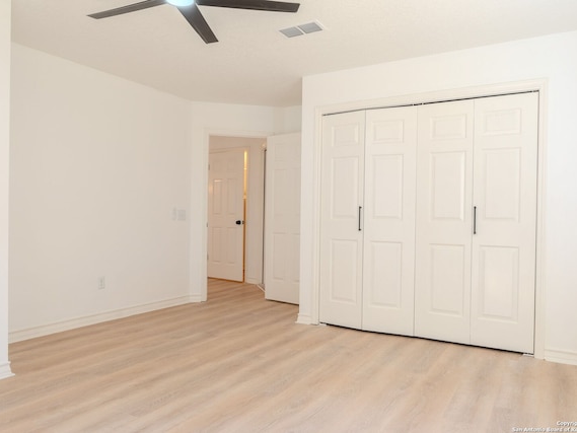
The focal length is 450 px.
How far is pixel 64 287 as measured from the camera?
4.06 metres

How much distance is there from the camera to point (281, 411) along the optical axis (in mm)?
2418

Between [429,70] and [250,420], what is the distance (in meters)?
3.12

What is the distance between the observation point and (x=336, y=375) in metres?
2.99

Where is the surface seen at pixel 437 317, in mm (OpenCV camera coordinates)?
(1270, 865, 3858)

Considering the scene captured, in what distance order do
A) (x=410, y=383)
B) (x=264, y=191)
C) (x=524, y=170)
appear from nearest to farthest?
(x=410, y=383)
(x=524, y=170)
(x=264, y=191)

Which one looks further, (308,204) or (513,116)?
(308,204)

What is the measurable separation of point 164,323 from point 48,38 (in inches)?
107

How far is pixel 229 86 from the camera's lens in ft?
15.9

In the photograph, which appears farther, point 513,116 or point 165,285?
point 165,285

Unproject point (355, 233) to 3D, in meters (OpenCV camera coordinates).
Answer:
(0.63, 0.16, 4.24)

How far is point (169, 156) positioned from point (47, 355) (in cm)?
261

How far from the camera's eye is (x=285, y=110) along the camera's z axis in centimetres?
578

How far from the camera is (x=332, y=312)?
4347 millimetres

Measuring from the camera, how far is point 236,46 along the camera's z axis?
3.68 meters

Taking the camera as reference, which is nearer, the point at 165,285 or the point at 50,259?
the point at 50,259

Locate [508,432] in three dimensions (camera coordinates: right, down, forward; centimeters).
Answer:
(108, 106, 223)

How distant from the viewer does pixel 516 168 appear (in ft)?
11.6

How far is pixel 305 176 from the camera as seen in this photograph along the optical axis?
4.46 m

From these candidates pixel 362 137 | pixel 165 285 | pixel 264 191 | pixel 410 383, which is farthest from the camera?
pixel 264 191

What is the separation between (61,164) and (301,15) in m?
2.53

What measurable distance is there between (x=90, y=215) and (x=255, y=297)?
2.38 m

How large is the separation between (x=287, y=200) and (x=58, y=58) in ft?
9.41
